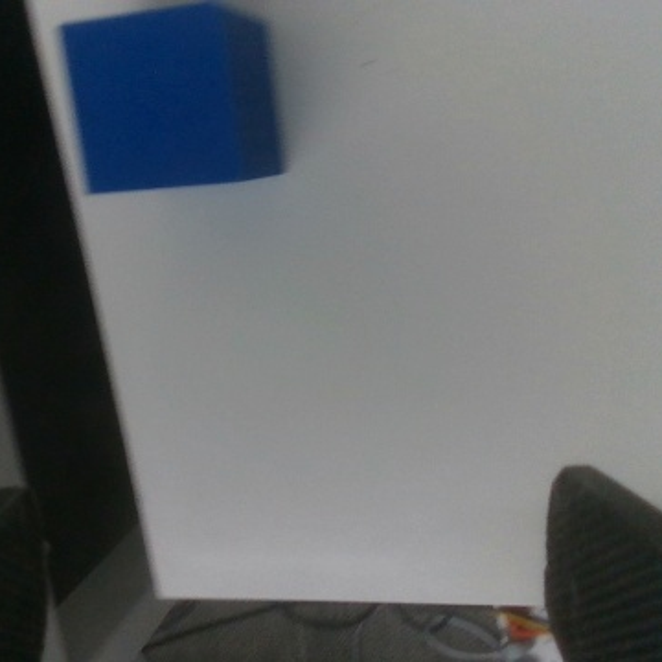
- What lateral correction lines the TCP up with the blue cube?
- Left by 3.4 centimeters.
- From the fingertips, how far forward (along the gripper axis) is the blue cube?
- 14.1 centimeters.
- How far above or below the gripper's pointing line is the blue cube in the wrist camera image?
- Up by 4.5 centimeters.
